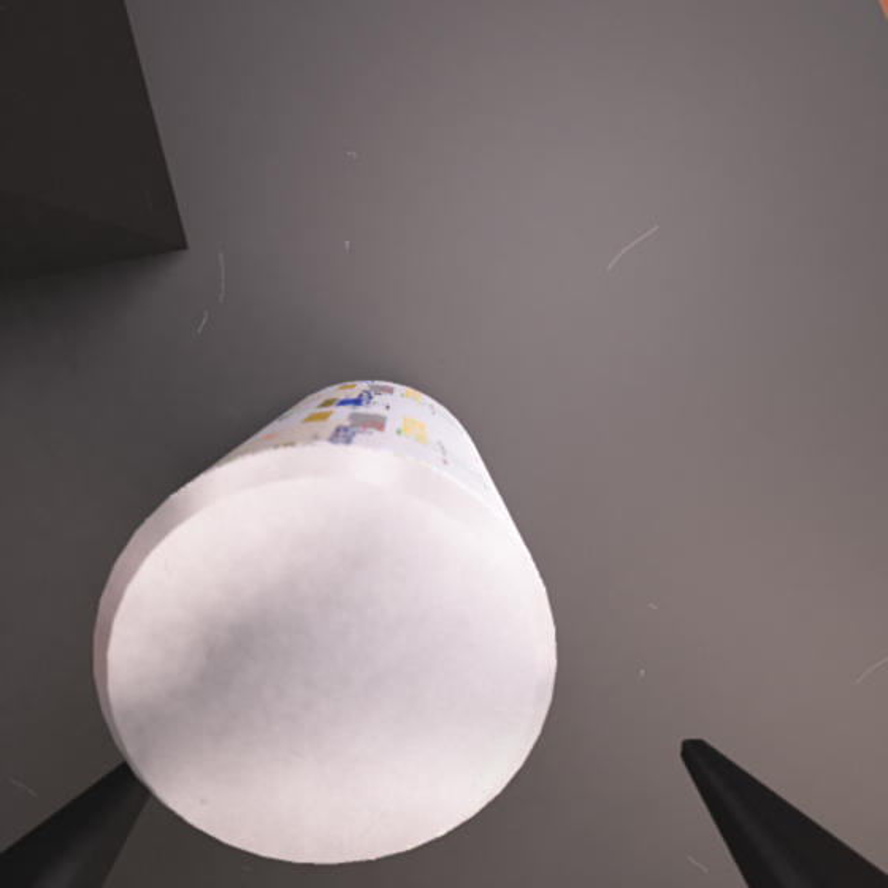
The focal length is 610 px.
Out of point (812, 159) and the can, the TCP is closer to the can.
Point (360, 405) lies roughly 7.3cm from the fingertips.
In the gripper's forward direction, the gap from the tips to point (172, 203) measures 8.3cm.
